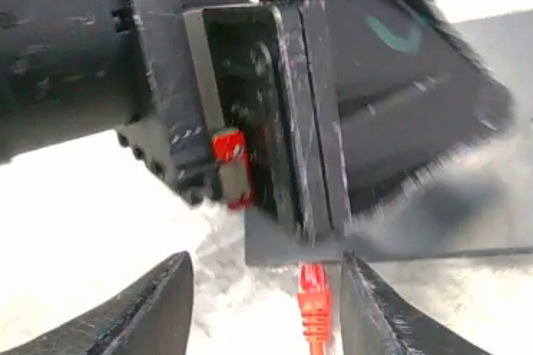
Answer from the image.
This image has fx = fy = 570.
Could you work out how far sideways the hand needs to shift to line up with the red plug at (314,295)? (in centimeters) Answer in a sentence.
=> The left-right offset of the red plug at (314,295) with respect to the end effector is 1.9 cm right.
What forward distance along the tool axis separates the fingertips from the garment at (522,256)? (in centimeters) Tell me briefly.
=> The camera can't see the garment from here.
